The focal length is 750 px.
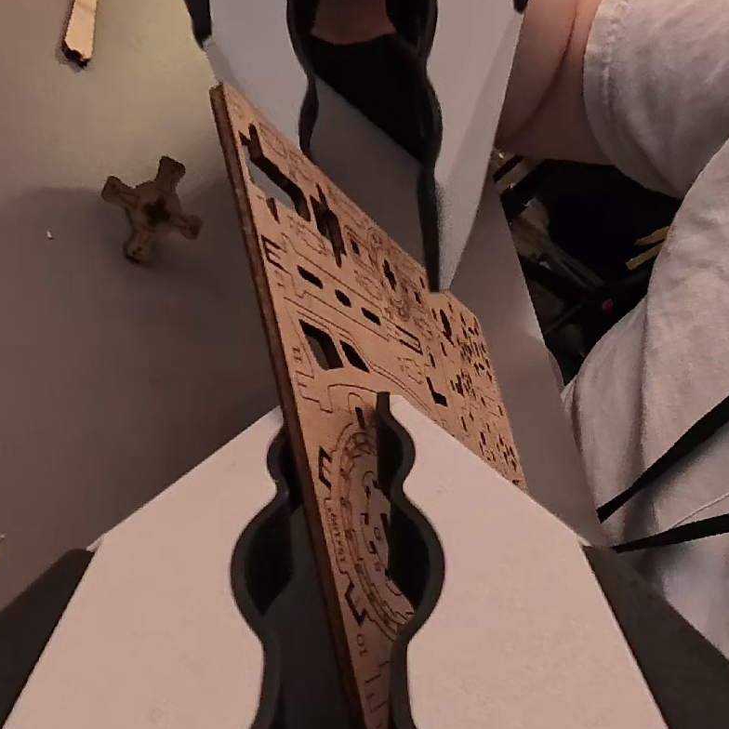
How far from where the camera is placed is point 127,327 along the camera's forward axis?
0.208 meters

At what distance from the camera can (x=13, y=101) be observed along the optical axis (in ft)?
0.740

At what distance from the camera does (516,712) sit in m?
0.070

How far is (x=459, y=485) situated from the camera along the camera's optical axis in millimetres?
105

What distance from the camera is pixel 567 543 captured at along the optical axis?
3.69 inches

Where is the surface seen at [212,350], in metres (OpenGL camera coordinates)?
(-0.046, 0.002, -0.227)

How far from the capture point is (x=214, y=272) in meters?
0.248

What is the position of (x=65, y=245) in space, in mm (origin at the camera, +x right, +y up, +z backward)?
(-82, 30, -208)

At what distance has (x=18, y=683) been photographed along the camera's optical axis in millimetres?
72

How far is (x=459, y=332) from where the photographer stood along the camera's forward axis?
24.0 cm

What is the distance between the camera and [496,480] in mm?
107

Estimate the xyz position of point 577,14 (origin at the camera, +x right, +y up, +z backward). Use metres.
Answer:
(0.116, 0.187, -0.450)
